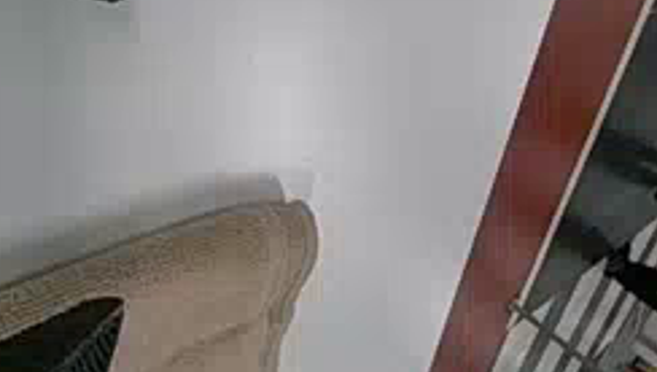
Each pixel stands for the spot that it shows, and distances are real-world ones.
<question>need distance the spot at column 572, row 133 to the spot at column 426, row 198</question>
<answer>272 cm.</answer>
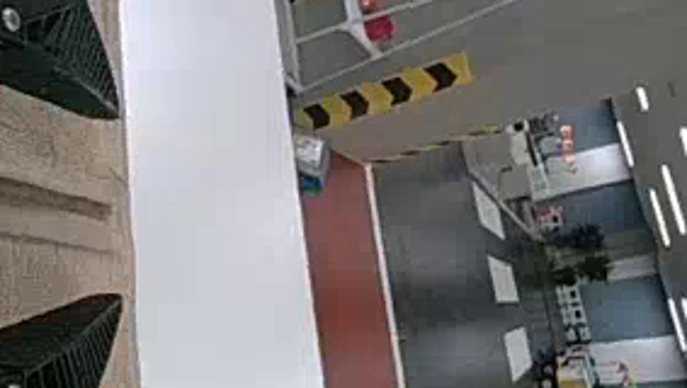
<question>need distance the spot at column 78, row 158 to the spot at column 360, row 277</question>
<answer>263 cm.</answer>
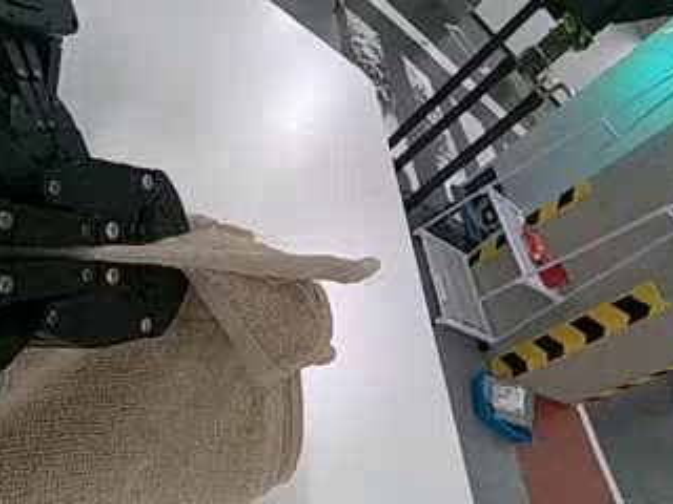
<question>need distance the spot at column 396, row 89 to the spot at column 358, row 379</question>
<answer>364 cm.</answer>
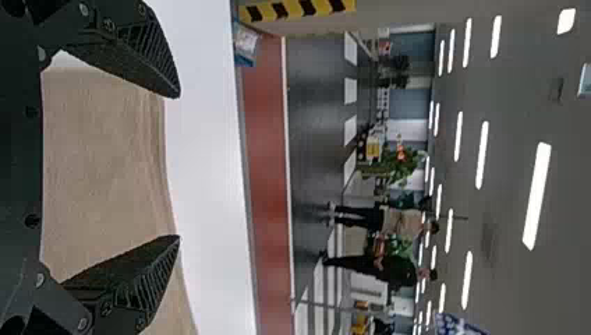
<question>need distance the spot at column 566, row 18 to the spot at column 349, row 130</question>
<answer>461 cm.</answer>
